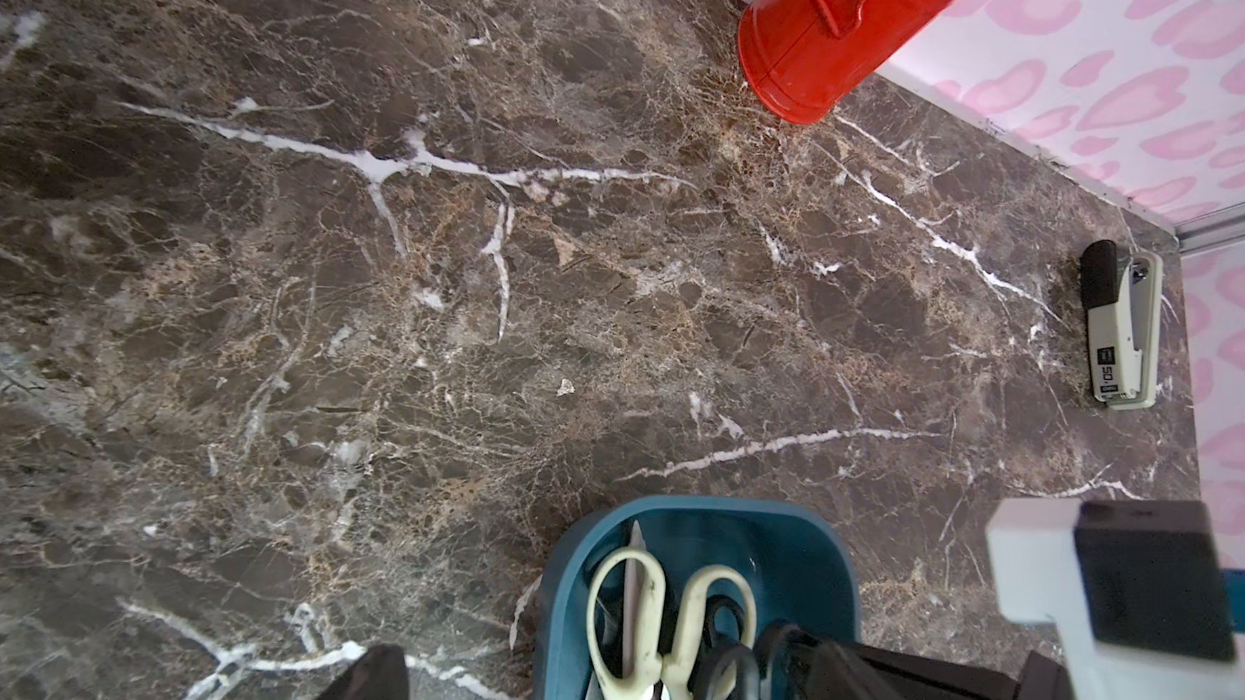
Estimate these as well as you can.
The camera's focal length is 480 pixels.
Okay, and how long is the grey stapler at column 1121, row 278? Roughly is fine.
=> 14 cm
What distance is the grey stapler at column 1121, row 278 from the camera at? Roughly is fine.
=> 46 cm
